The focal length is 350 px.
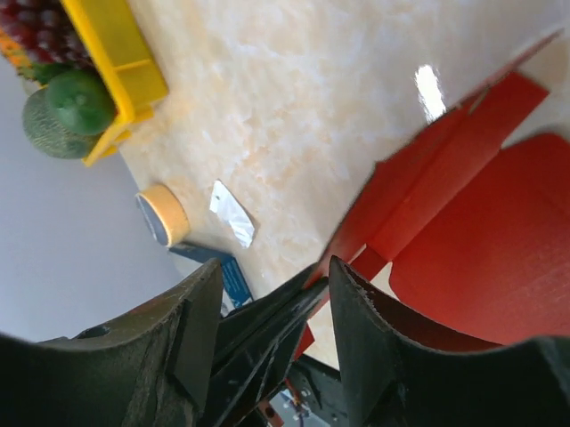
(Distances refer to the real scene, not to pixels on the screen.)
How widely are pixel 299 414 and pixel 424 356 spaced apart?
61.4cm

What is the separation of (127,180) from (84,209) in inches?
3.91

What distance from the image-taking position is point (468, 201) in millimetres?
191

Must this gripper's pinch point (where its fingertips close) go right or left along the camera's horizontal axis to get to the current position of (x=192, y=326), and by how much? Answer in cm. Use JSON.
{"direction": "left", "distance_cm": 2.1}

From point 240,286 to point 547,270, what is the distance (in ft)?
1.248

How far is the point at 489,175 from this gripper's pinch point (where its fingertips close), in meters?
0.119

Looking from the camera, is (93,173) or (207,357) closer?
(207,357)

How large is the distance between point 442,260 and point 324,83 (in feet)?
0.452

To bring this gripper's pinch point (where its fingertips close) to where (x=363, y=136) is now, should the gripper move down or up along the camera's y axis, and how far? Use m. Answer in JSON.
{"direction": "up", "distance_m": 0.072}

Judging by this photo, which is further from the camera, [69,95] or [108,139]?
[108,139]

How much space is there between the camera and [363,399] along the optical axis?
87 millimetres

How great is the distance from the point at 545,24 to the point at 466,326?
0.585ft

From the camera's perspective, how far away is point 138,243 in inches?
28.65

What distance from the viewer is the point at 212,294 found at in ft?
0.394

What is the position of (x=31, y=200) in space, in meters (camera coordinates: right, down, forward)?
(-0.455, -0.029, 0.620)

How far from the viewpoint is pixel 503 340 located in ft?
0.700

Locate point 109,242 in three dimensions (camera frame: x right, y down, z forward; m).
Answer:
(-0.352, 0.052, 0.695)

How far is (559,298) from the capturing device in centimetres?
17.8

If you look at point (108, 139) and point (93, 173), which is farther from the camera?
point (93, 173)

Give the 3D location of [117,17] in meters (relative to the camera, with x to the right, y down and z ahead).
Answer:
(-0.174, -0.207, 0.358)

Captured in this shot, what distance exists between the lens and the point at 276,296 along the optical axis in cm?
16.9

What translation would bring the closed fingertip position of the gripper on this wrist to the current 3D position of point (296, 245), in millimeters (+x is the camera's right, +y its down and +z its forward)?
(15, 9, 204)

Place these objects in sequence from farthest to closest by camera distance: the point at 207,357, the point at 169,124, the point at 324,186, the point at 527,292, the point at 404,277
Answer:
the point at 169,124 → the point at 324,186 → the point at 404,277 → the point at 527,292 → the point at 207,357

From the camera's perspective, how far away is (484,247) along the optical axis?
7.74 inches

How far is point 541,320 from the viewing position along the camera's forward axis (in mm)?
191

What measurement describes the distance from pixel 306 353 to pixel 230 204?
0.736 ft

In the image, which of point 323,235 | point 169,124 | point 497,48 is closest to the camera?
point 497,48
